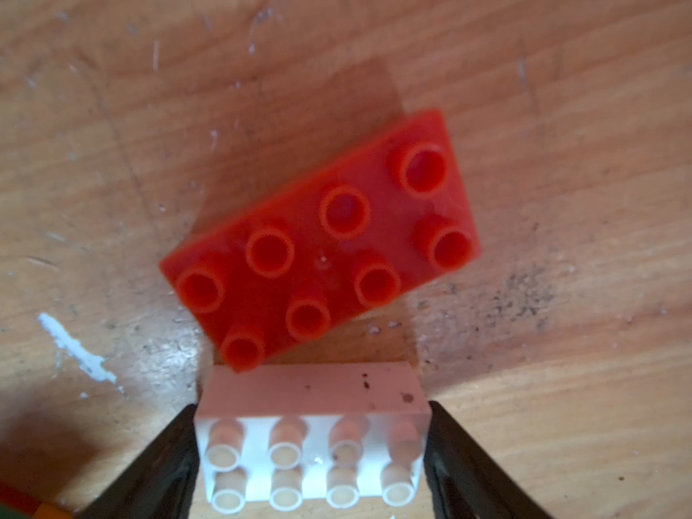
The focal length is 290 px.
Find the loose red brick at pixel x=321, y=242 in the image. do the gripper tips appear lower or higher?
Lower
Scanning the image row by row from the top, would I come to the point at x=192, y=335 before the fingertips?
Yes
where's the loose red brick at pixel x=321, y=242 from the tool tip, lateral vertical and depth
0.001 metres to the right, 0.063 metres up and 0.008 metres back
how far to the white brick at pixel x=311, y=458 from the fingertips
About 0.012 metres
